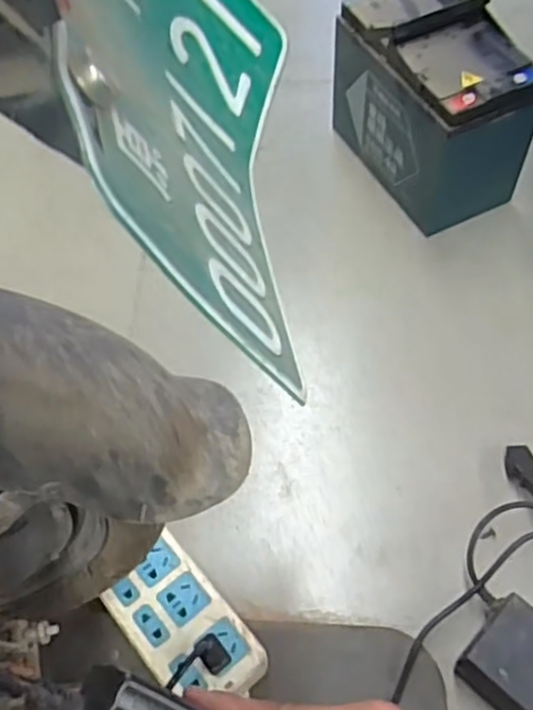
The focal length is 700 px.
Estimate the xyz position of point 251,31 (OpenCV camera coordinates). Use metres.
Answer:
(-0.006, -0.143, 0.309)

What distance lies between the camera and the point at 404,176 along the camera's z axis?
2.696 ft

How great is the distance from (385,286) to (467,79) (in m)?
0.23

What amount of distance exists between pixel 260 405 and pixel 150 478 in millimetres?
355

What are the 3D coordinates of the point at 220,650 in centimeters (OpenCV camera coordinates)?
(-3.6, 23.3, 55.0)

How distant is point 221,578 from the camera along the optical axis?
63.7 centimetres

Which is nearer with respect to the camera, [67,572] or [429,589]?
[67,572]

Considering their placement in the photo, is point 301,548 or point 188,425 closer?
point 188,425

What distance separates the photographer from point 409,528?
2.149 feet

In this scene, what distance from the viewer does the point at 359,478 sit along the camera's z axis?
679 millimetres

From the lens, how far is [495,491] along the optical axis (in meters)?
0.67

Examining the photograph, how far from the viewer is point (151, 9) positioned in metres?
0.27

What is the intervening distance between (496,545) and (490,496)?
2.14 inches

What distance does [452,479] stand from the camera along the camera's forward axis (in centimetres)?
68.1

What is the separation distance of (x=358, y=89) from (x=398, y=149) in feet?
0.31

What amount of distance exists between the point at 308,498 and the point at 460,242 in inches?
14.80

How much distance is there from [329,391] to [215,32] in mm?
476

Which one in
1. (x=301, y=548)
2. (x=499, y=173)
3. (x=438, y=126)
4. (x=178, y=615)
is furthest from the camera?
(x=499, y=173)

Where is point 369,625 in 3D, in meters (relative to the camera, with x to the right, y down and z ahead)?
(0.087, 0.231, 0.598)

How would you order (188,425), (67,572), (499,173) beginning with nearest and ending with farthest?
(188,425) < (67,572) < (499,173)

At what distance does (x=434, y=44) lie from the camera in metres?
0.75

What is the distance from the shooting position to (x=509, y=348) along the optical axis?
2.522ft
